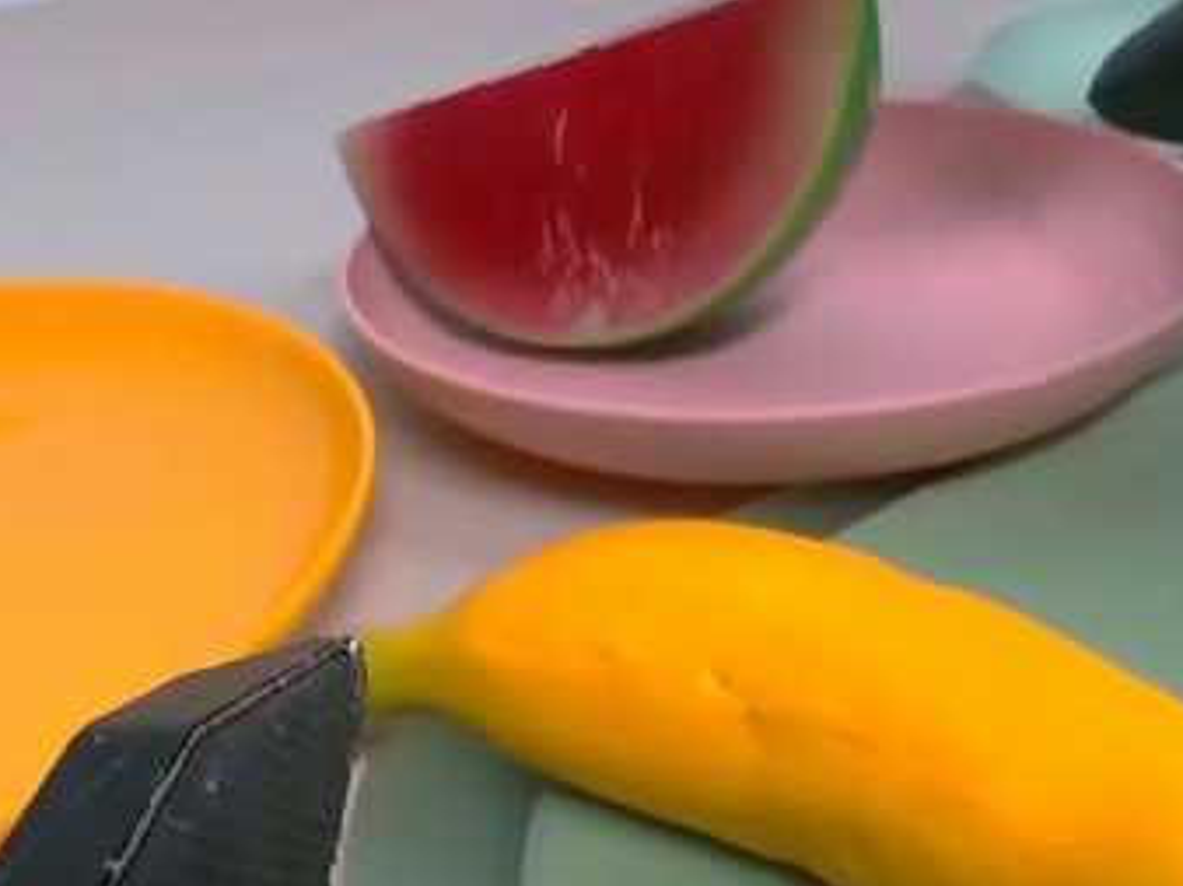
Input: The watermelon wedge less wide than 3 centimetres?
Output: No.
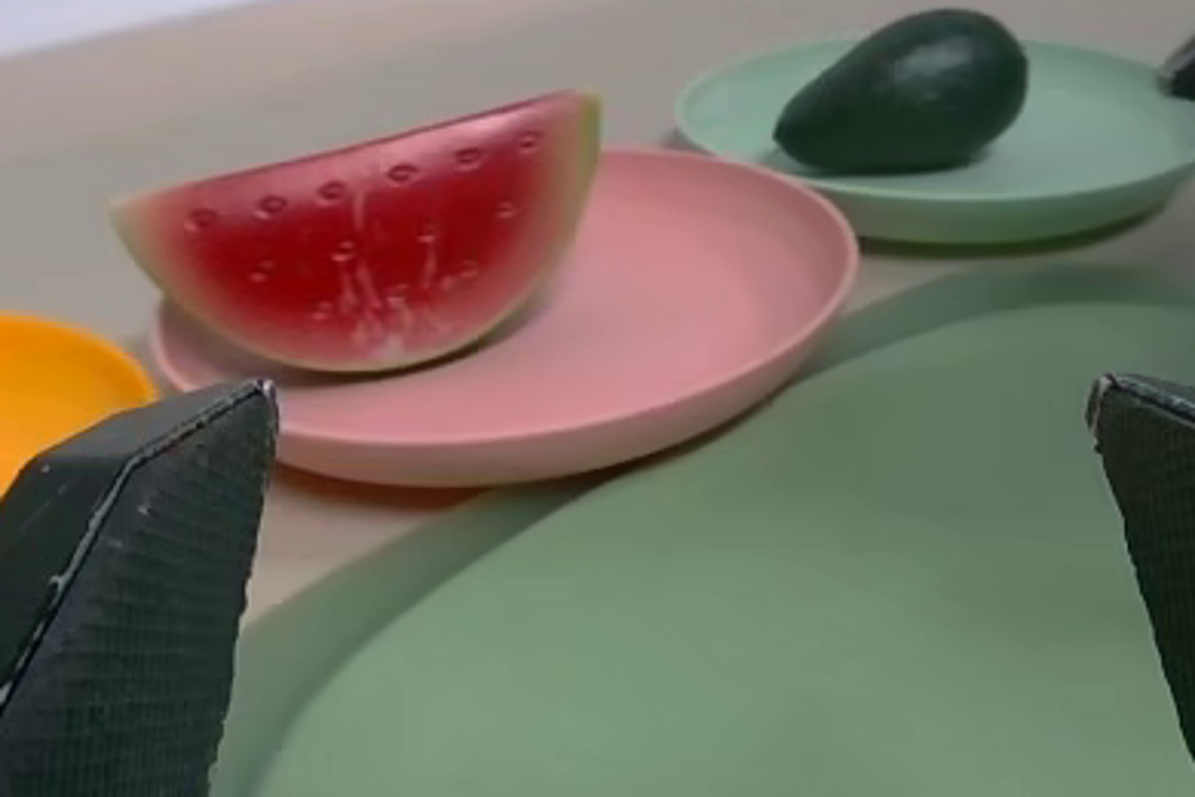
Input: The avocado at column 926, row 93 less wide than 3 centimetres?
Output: No.
